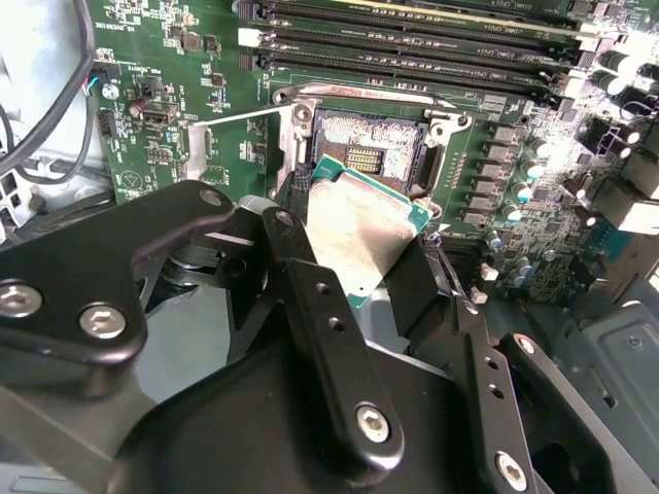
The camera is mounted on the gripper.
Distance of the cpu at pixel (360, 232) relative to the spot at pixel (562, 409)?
Around 7.9 cm

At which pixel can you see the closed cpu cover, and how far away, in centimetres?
Not in frame

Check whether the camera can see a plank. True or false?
False

